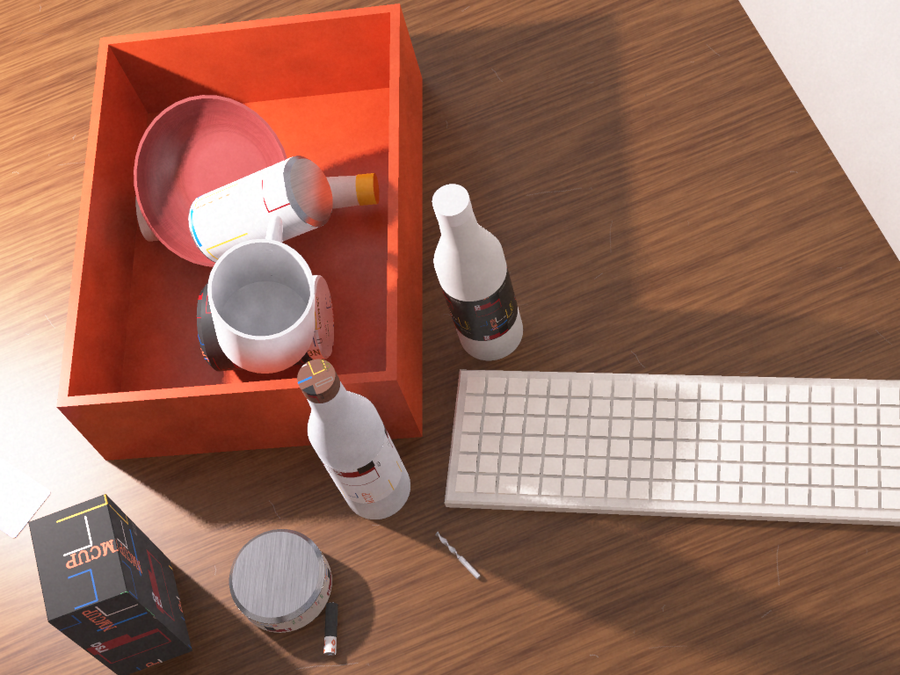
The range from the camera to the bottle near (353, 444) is 1.26 meters.
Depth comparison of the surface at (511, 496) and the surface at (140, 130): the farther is the surface at (140, 130).
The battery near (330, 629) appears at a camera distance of 1.34 meters.
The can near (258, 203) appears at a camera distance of 1.38 meters.
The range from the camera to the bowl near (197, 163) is 1.50 meters.
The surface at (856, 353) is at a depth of 1.39 meters.
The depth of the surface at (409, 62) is 1.53 meters.
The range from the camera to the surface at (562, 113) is 1.56 meters.
